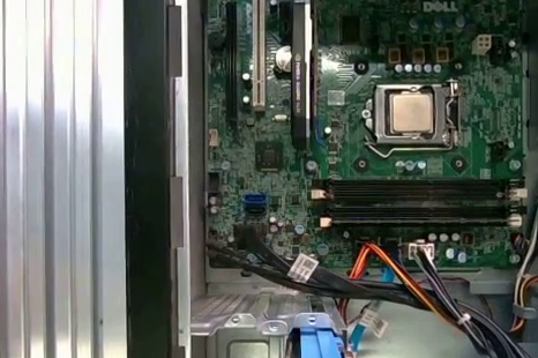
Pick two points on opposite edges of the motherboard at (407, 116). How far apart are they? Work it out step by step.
True size ~ 24.3 cm
Endpoints: (207, 116), (522, 116)
Size in the image = 522 - 207 = 315 px
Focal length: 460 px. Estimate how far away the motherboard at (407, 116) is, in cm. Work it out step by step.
Distance from the camera = focal length * true size / size in the image = 460 * 24.3 / 315 = 35.5 cm
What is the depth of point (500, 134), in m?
0.349
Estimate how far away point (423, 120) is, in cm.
34.6
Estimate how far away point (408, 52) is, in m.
0.348
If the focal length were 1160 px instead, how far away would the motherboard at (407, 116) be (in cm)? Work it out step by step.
Distance from the camera = focal length * true size / size in the image = 1160 * 24.3 / 315 = 89.5 cm
